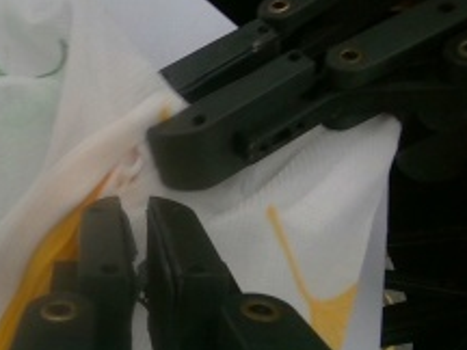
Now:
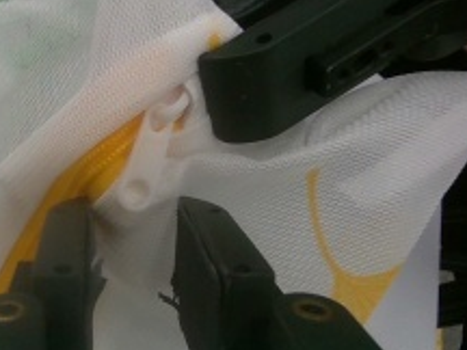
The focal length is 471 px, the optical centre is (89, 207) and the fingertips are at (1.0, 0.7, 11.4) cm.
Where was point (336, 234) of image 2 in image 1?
[293, 258]
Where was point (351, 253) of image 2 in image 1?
[313, 277]
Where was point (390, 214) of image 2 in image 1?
[333, 240]
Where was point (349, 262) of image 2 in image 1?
[314, 286]
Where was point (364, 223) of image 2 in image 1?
[318, 249]
